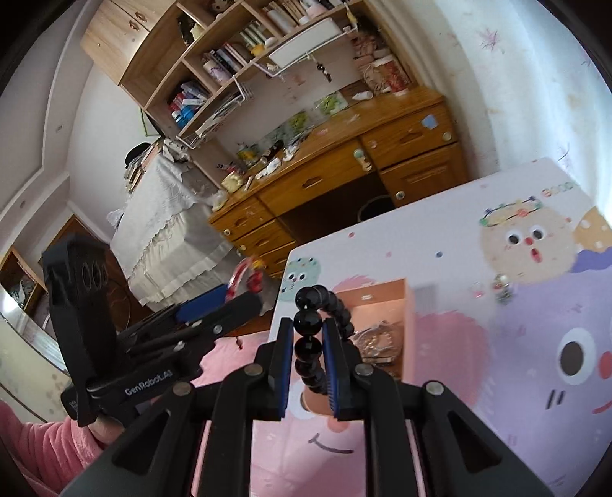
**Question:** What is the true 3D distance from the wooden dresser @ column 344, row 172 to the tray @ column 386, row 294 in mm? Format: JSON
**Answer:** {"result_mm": 626}

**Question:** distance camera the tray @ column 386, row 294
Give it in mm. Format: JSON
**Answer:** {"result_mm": 314}

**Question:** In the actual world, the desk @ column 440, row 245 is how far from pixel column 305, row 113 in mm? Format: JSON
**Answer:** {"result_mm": 1146}

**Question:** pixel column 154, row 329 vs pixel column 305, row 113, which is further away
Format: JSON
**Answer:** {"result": "pixel column 305, row 113"}

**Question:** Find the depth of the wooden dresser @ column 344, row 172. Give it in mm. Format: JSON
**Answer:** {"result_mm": 811}

